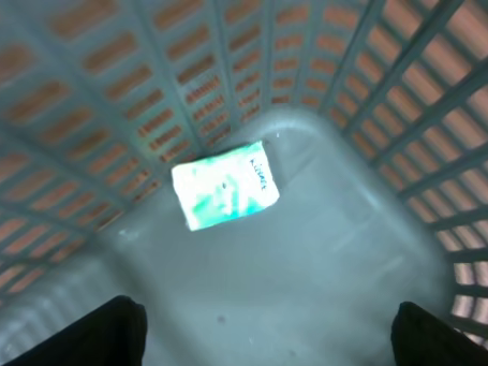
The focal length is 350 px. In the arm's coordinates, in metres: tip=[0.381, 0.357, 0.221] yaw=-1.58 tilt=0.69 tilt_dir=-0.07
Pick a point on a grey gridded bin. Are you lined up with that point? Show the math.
Grey gridded bin: pixel (85, 91)
Where the gripper would land if lowered vertically: (251, 290)
Error right in the image: about -0.081 m
Error up in the image: about 0.092 m
Image right, in the arm's axes = (cos(yaw), sin(yaw)) = (cos(-1.58), sin(-1.58)) = (-0.009, -1.000)
Image up, in the arm's axes = (-sin(yaw), cos(yaw)) = (1.000, -0.009)
Move = error right * image right + error up * image up = -0.081 * (-0.009, -1.000) + 0.092 * (1.000, -0.009) = (0.093, 0.080) m
New position = tip + move = (0.381, 0.357) + (0.093, 0.080) = (0.474, 0.437) m
Distance to move = sqrt(0.093^2 + 0.080^2) = 0.123 m
Lined up (within 0.02 m)? 0.123 >= 0.02, so no
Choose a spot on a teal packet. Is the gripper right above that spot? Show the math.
Teal packet: pixel (225, 188)
Where the gripper would land if lowered vertically: (251, 290)
Error right in the image: about -0.023 m
Error up in the image: about 0.078 m
Image right, in the arm's axes = (cos(yaw), sin(yaw)) = (cos(-1.58), sin(-1.58)) = (-0.009, -1.000)
Image up, in the arm's axes = (-sin(yaw), cos(yaw)) = (1.000, -0.009)
Move = error right * image right + error up * image up = -0.023 * (-0.009, -1.000) + 0.078 * (1.000, -0.009) = (0.078, 0.022) m
New position = tip + move = (0.381, 0.357) + (0.078, 0.022) = (0.459, 0.379) m
Distance to move = sqrt(0.078^2 + 0.022^2) = 0.081 m
Lined up (within 0.02 m)? 0.081 >= 0.02, so no
